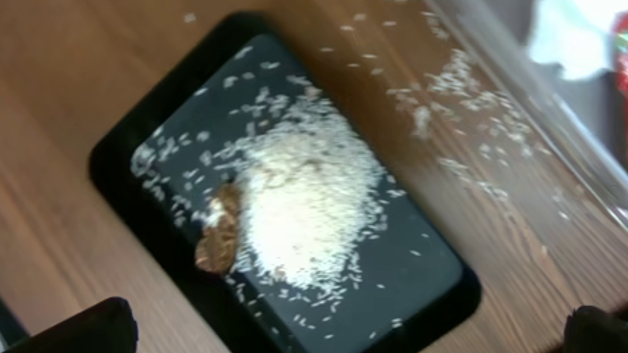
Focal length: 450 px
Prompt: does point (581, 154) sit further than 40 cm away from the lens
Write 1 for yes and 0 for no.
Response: 0

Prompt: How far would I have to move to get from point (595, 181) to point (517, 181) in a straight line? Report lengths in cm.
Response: Roughly 5.4 cm.

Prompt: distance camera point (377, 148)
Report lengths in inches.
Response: Roughly 13.6 in.

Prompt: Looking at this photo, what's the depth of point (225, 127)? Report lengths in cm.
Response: Roughly 36.9 cm.

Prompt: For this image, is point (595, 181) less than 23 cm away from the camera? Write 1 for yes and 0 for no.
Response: 0

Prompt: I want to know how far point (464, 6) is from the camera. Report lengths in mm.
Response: Roughly 309 mm.

